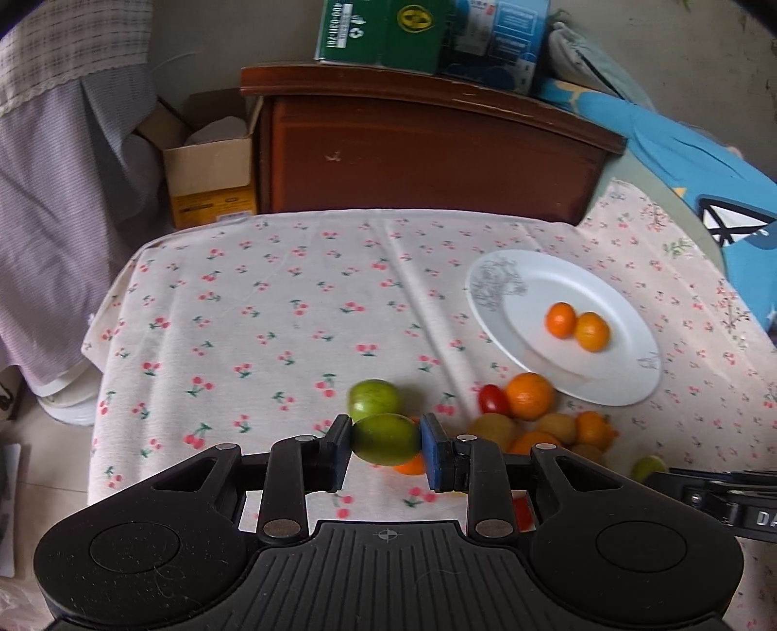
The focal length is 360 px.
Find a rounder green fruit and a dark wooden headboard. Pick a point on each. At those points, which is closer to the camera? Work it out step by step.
Rounder green fruit: pixel (381, 439), depth ≈ 14.1 cm
Dark wooden headboard: pixel (346, 137), depth ≈ 32.9 cm
Depths: 14.1 < 32.9
Closer: rounder green fruit
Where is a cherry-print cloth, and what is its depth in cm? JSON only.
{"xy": [241, 331], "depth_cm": 24.9}
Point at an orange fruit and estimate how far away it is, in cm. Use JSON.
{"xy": [530, 393], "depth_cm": 21.8}
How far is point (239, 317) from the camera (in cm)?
26.0
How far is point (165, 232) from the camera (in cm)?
46.2
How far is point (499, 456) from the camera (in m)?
0.091
